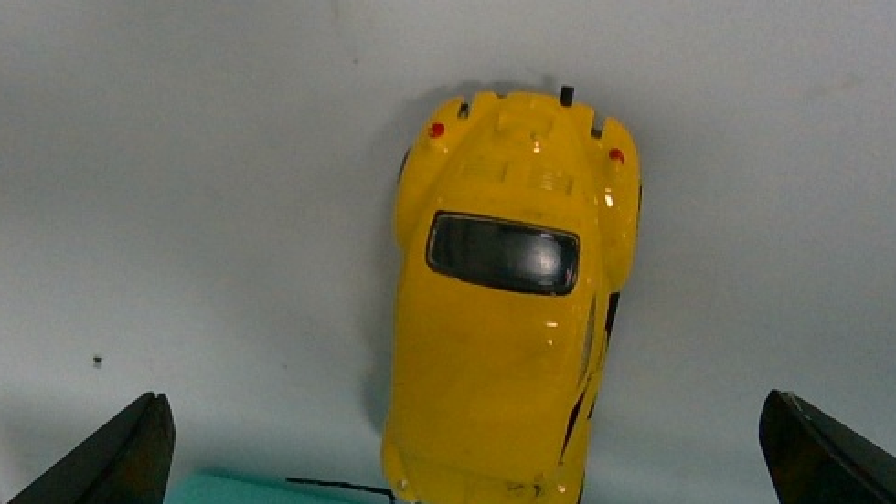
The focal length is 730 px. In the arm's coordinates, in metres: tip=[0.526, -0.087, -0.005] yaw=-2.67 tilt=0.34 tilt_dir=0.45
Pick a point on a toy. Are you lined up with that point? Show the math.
Toy: pixel (516, 309)
Going straight down, the gripper lands at: (503, 278)
Gap right in the image: about 0.003 m
Gap up in the image: about -0.005 m
Image right, in the arm's axes = (cos(yaw), sin(yaw)) = (cos(-2.67), sin(-2.67)) = (-0.891, -0.454)
Image up, in the arm's axes = (-sin(yaw), cos(yaw)) = (0.454, -0.891)
Move = gap right * image right + gap up * image up = 0.003 * (-0.891, -0.454) + (-0.005) * (0.454, -0.891) = (-0.005, 0.003) m
New position = tip + move = (0.526, -0.087) + (-0.005, 0.003) = (0.521, -0.084) m
Length of the move = sqrt((-0.005)^2 + 0.003^2) = 0.006 m
Lined up (within 0.02 m)? 0.006 < 0.02, so yes
